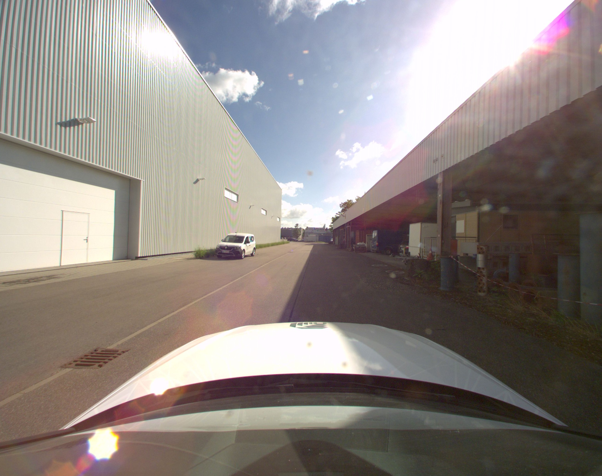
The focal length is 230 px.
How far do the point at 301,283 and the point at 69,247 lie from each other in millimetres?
10179

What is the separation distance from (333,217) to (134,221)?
2433 inches

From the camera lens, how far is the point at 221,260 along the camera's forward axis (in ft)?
45.8

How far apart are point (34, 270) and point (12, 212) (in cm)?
210

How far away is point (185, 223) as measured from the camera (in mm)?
16989

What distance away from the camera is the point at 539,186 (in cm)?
1325

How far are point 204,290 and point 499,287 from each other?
804 cm

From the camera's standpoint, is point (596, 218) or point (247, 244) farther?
point (247, 244)

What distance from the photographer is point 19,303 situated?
4.78 meters

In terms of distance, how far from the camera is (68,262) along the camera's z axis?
31.5 ft

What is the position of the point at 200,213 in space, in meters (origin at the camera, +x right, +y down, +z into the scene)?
(-8.88, -1.95, 19.12)

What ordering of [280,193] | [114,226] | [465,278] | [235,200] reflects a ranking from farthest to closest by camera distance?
[280,193], [235,200], [114,226], [465,278]

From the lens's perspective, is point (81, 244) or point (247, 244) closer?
point (81, 244)

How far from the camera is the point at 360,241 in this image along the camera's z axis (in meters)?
28.1

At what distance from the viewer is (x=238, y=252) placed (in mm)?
15114

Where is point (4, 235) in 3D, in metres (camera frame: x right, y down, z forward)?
(-10.13, -0.05, 7.59)

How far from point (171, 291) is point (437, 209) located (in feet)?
30.3

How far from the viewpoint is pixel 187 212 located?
17.1 m

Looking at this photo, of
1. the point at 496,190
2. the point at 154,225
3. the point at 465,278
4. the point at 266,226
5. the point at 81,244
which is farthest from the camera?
the point at 266,226

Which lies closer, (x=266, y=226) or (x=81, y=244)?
(x=81, y=244)

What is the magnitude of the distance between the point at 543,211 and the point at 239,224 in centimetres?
2650

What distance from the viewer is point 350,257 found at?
17799mm

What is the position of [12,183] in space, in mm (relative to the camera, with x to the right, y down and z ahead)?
(-10100, -1820, 7777)
